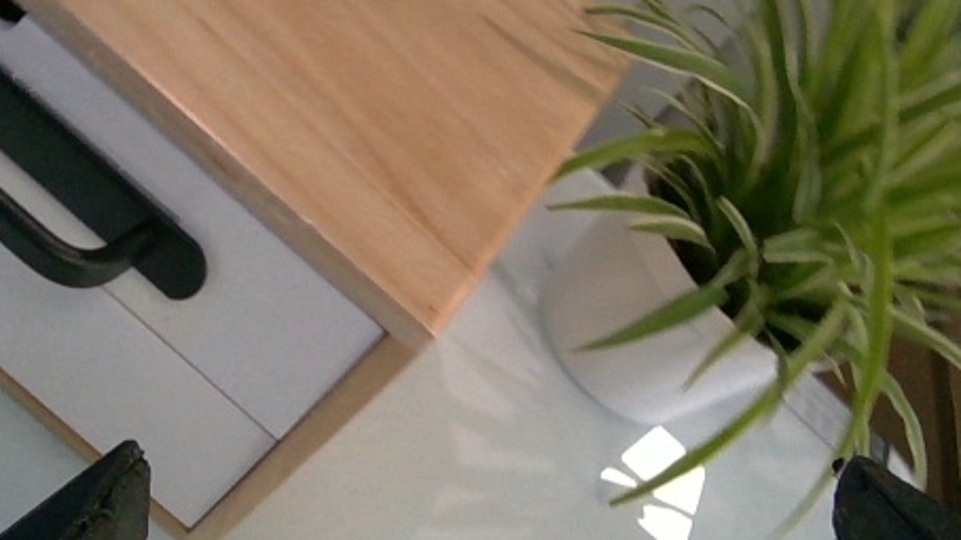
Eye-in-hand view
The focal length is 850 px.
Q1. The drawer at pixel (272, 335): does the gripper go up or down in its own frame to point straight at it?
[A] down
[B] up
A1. [A]

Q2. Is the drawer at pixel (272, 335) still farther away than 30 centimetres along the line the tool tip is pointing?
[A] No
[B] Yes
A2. [A]

